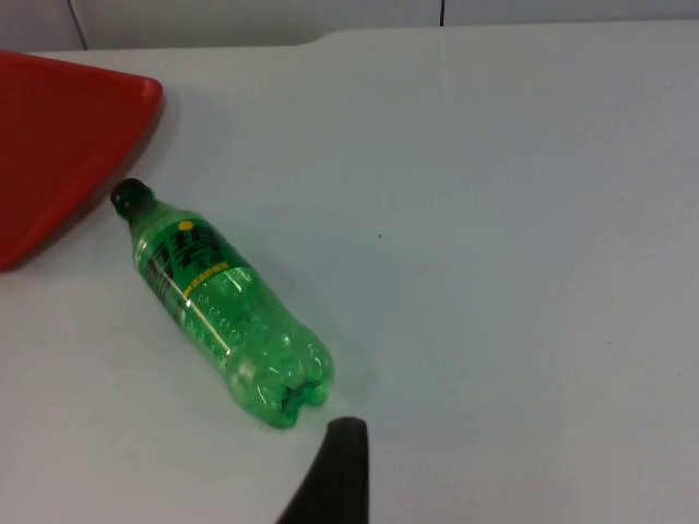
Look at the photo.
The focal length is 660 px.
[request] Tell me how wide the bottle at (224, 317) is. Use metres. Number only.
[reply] 0.06
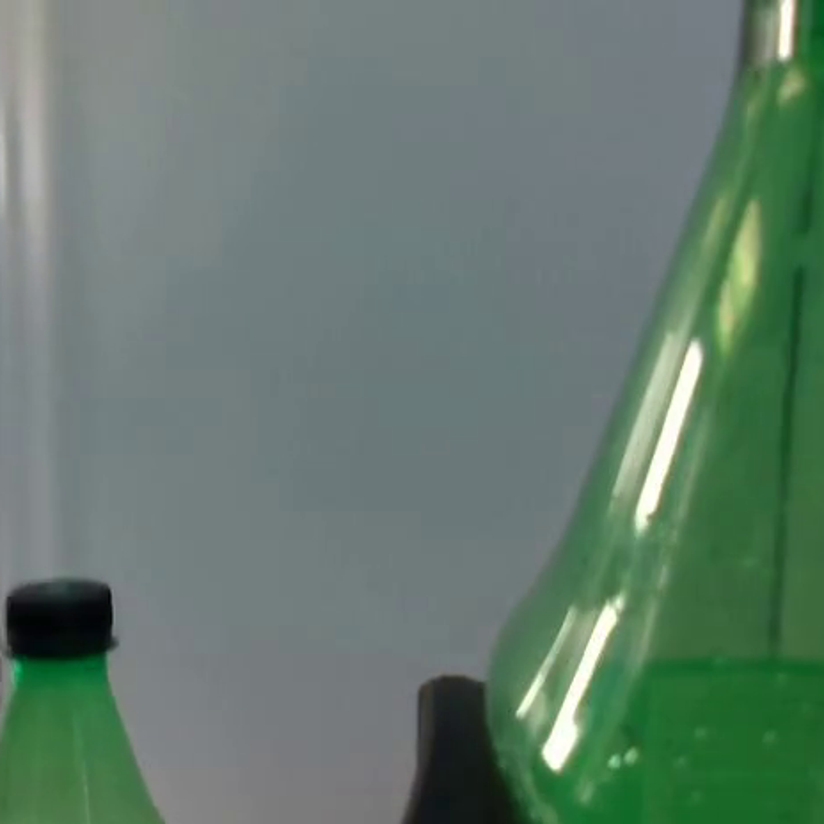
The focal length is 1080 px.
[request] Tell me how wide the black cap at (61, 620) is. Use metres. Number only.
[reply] 0.03
